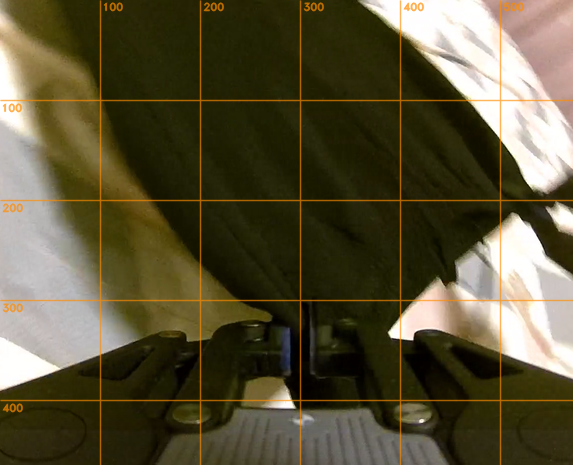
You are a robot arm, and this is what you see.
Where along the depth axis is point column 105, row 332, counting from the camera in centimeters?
About 18.0 centimeters
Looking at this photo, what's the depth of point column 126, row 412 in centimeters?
About 5.9 centimeters
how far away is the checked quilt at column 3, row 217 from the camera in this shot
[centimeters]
About 16.7 centimeters
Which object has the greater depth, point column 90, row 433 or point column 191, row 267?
Point column 191, row 267
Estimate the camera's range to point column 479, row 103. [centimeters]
About 58.8 centimeters
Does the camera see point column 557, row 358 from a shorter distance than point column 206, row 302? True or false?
False
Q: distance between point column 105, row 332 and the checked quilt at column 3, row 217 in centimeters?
About 8.9 centimeters
